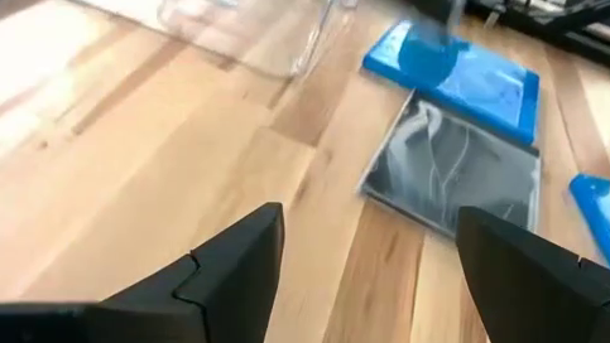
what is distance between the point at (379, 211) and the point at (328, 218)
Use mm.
Roughly 38 mm.

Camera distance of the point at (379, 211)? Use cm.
The point at (379, 211) sits about 27.8 cm away.

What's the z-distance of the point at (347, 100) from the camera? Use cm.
Close to 35.7 cm.

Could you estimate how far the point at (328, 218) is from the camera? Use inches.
The camera is 10.5 in from the point at (328, 218).

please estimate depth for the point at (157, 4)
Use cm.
The depth is 38.7 cm.

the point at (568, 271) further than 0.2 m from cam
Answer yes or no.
No

